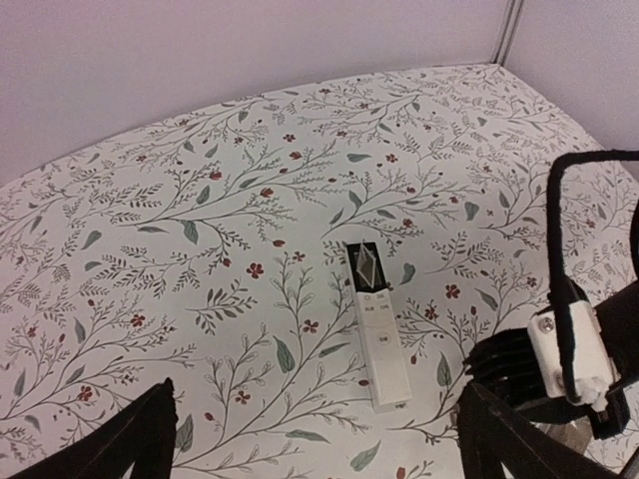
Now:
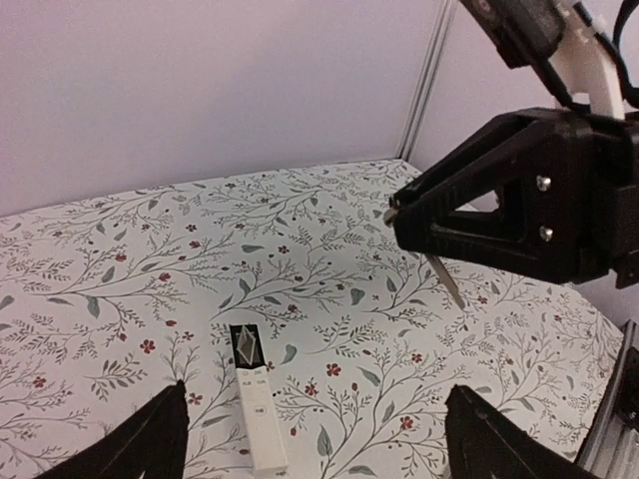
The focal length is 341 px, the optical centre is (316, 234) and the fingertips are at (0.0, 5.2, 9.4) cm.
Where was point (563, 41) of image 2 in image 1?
out of view
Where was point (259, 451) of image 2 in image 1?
[383, 384]
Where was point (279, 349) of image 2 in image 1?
[397, 268]
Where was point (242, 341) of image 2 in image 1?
[361, 261]
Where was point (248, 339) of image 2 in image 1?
[367, 259]
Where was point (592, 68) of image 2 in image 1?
out of view
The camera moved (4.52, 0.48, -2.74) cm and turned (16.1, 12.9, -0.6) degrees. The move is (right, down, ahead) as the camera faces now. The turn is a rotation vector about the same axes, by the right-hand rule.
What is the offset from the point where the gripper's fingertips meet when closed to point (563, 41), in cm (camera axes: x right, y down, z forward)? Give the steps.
Match in image 1: out of view, so can't triangulate
Estimated depth ≈ 9.4 cm
Right of the camera ≈ 9.7 cm
Down from the camera ≈ -7.6 cm
From the fingertips = (right, down, depth) - fingertips = (9.7, -7.6, 9.4) - (0.0, 5.2, 9.4) = (9.7, -12.8, 0.0) cm
If I closed now, would that point be between the fingertips? no
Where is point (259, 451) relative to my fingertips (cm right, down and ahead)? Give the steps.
Match in image 1: (383, 384)
Lens distortion: too large to triangulate
Estimated depth ≈ 23.4 cm
Right of the camera ≈ -4.6 cm
Down from the camera ≈ 17.4 cm
From the fingertips = (right, down, depth) - fingertips = (-4.6, 17.4, 23.4) - (0.0, 5.2, 9.4) = (-4.6, 12.2, 14.0) cm
If I closed now, would that point be between the fingertips? no
